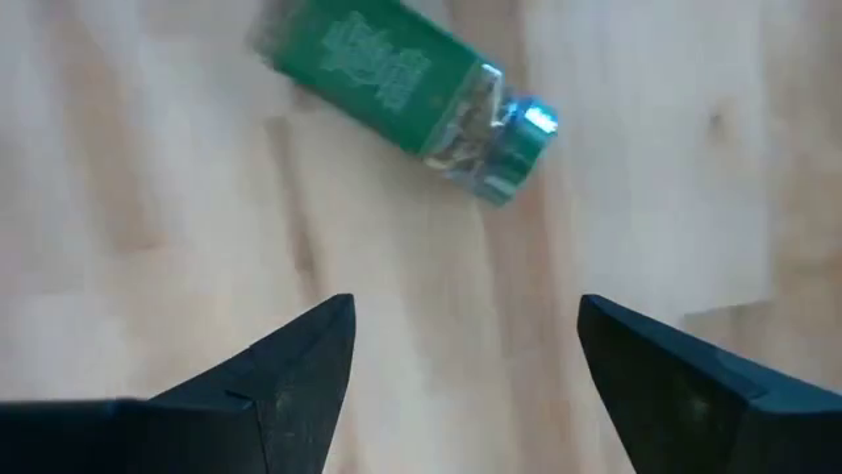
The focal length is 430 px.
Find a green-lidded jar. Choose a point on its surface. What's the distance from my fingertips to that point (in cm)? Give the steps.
Where the fingertips would meet: at (470, 311), depth ≈ 10.9 cm
Green-lidded jar: at (361, 50), depth ≈ 14.3 cm
Ahead = object depth − fingertip depth = 14.3 − 10.9 = 3.4 cm
Right of the fingertips ≈ -3.3 cm
Down from the fingertips ≈ -8.2 cm
Straight-line distance = √(ahead² + right² + down²) = √(3.4² + (-3.3)² + (-8.2)²) = 9.5 cm
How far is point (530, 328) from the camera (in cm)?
20.6
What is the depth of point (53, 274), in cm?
20.2
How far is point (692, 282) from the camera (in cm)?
20.2
